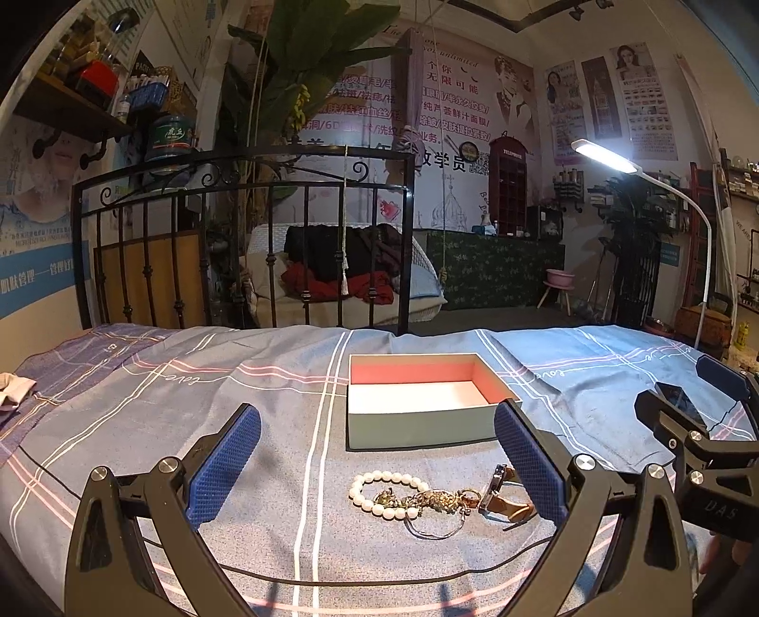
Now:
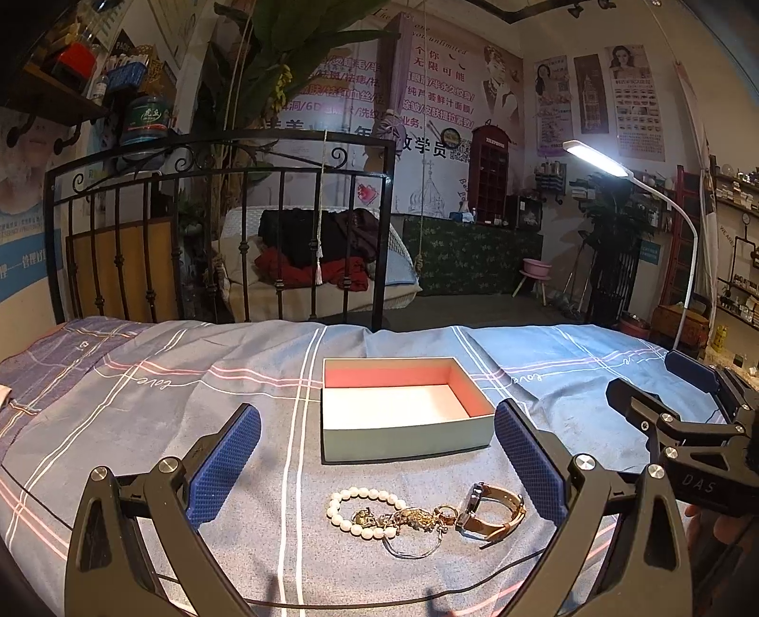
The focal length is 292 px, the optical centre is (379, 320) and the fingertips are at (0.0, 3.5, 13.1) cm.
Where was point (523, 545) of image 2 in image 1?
[547, 525]
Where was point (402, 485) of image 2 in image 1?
[425, 470]
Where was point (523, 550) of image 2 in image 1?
[548, 530]
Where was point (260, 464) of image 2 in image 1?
[285, 448]
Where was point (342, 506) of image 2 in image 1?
[365, 488]
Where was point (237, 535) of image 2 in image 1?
[257, 513]
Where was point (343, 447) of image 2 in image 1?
[368, 435]
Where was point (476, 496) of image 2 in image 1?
[499, 475]
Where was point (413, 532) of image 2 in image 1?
[435, 514]
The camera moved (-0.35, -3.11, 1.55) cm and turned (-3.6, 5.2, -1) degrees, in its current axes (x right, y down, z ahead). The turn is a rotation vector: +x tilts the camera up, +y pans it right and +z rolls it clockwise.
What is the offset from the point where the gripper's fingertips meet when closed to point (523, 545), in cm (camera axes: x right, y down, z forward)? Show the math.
In image 1: (547, 525)
Lens distortion: too large to triangulate
Depth by eye ≈ 16.6 cm
Right of the camera ≈ 12.0 cm
Down from the camera ≈ 18.8 cm
From the fingertips = (right, down, depth) − fingertips = (12.0, 18.8, 16.6) − (0.0, 3.5, 13.1) = (12.0, 15.3, 3.5) cm
Between the fingers? no
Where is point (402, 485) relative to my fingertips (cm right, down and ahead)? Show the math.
In image 1: (425, 470)
Lens distortion: too large to triangulate
Depth by eye ≈ 25.3 cm
Right of the camera ≈ 2.3 cm
Down from the camera ≈ 16.2 cm
From the fingertips = (right, down, depth) − fingertips = (2.3, 16.2, 25.3) − (0.0, 3.5, 13.1) = (2.3, 12.7, 12.2) cm
Between the fingers? no
